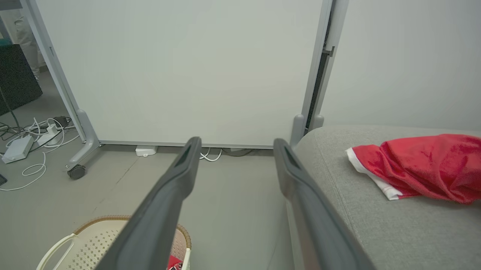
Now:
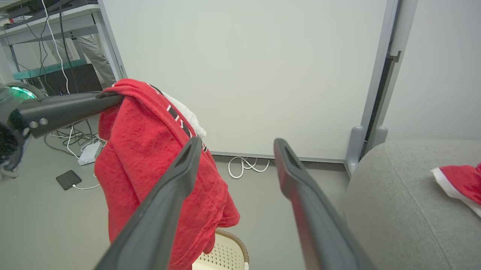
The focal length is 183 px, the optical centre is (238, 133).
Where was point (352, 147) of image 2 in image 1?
[295, 134]
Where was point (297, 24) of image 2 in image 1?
[242, 13]
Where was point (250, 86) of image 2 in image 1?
[198, 74]
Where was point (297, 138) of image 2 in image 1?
[247, 127]
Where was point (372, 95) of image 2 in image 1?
[311, 86]
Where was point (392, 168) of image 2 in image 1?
[318, 150]
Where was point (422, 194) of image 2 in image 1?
[338, 170]
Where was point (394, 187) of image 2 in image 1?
[318, 166]
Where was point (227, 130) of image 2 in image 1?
[176, 119]
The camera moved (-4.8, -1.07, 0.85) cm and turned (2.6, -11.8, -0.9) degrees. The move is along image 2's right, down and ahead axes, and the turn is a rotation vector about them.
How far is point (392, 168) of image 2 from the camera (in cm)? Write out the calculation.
Match in image 1: (318, 150)
Lens distortion: too large to triangulate
Depth ≈ 34.9 cm
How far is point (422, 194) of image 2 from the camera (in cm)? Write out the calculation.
Match in image 1: (338, 170)
Lens distortion: too large to triangulate
Depth ≈ 27.5 cm
